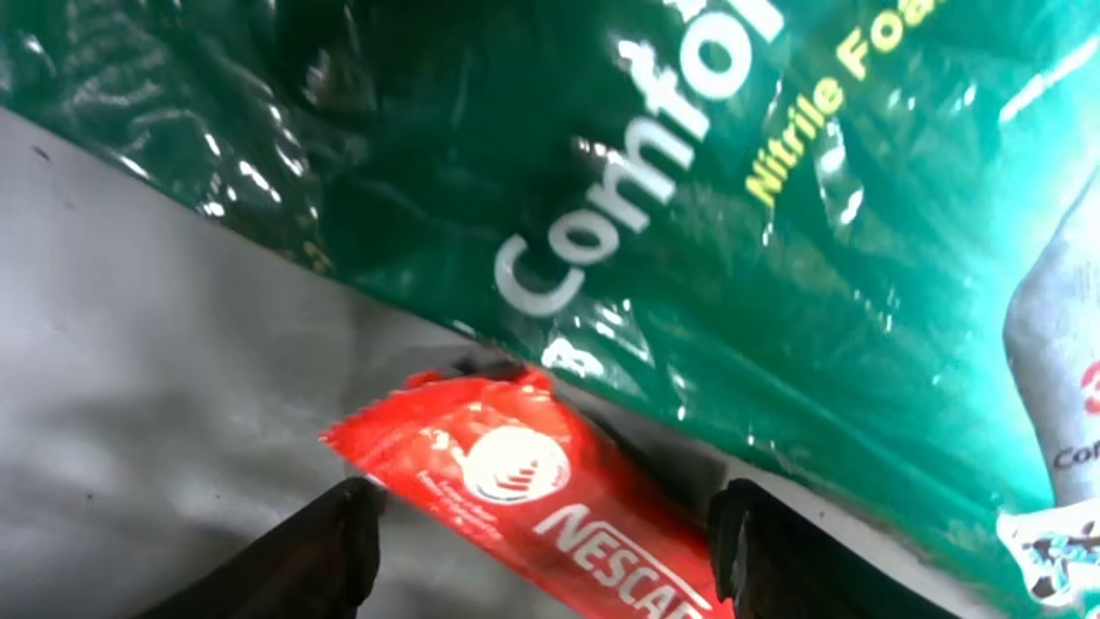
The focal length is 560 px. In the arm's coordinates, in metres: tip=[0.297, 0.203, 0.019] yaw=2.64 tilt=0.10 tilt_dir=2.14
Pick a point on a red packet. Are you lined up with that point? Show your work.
Red packet: at (475, 446)
Going straight down, the gripper lands at: (545, 507)
Gap right in the image ≈ -0.011 m
Gap up in the image ≈ 0.022 m
Image right, in the arm's axes = (cos(yaw), sin(yaw)) = (cos(2.64), sin(2.64)) = (-0.877, 0.481)
Image up, in the arm's axes = (-sin(yaw), cos(yaw)) = (-0.481, -0.877)
Move = gap right × image right + gap up × image up = -0.011 × (-0.877, 0.481) + 0.022 × (-0.481, -0.877) = (-0.001, -0.025) m
Target = tip + move = (0.297, 0.203) + (-0.001, -0.025) = (0.296, 0.178) m
Distance to move = √((-0.001)² + (-0.025)²) = 0.025 m
Lined up (within 0.02 m)? 0.025 ≥ 0.02, so no
